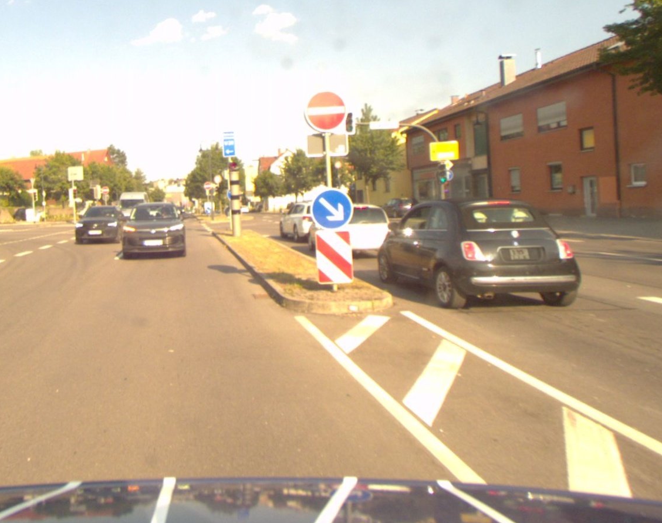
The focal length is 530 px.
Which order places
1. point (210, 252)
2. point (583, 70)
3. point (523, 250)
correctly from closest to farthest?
point (523, 250)
point (210, 252)
point (583, 70)

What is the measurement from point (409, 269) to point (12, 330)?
5689 mm

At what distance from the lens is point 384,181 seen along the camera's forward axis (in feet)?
179

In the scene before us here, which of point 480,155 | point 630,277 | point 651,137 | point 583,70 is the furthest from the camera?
point 480,155

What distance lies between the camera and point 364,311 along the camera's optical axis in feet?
25.2

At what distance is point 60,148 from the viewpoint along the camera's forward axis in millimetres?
55957

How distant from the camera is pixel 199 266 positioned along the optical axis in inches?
535

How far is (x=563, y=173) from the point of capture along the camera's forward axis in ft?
102

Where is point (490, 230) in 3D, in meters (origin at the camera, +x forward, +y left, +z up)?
(8.73, -2.09, 0.48)

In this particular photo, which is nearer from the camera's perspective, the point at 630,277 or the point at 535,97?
the point at 630,277

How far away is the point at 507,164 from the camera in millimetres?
35866

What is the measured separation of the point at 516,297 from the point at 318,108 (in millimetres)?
3479

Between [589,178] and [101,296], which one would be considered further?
[589,178]

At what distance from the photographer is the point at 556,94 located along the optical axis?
31118mm

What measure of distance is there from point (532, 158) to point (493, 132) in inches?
163

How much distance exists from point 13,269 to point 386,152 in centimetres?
3442

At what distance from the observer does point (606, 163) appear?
28.6m

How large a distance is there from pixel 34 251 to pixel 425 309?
621 inches

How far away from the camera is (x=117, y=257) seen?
51.7 ft

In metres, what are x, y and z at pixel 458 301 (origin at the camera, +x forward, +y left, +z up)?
(7.69, -1.45, -0.47)

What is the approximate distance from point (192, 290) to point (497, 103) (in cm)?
3042

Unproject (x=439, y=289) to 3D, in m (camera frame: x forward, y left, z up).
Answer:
(8.06, -1.29, -0.35)

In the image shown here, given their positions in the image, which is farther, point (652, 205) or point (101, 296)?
point (652, 205)
